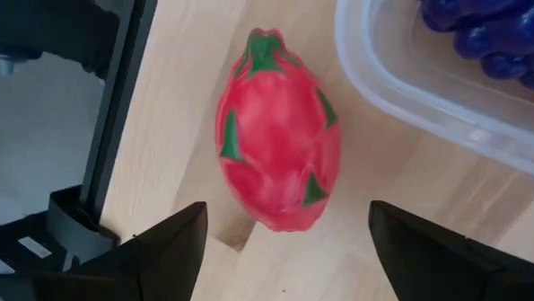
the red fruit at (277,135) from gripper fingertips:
3.4 cm
